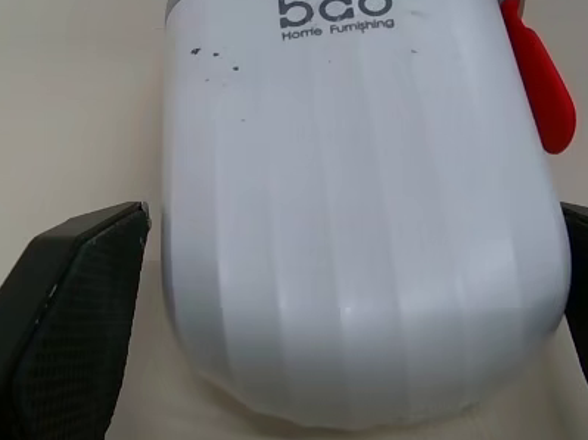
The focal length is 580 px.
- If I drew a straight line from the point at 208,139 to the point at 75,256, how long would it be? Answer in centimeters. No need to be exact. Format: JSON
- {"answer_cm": 3}
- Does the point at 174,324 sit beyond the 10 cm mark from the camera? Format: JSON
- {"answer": false}
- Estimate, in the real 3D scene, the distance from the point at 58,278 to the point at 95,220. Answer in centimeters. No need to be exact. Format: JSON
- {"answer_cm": 2}
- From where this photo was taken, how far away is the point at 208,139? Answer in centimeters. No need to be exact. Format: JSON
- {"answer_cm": 9}
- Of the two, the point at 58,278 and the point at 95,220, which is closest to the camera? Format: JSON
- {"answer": "point at 58,278"}
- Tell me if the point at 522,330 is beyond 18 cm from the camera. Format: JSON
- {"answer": false}
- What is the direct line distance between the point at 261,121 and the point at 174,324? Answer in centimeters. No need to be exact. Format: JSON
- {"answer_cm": 3}
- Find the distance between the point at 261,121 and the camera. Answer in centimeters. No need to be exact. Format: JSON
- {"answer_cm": 9}
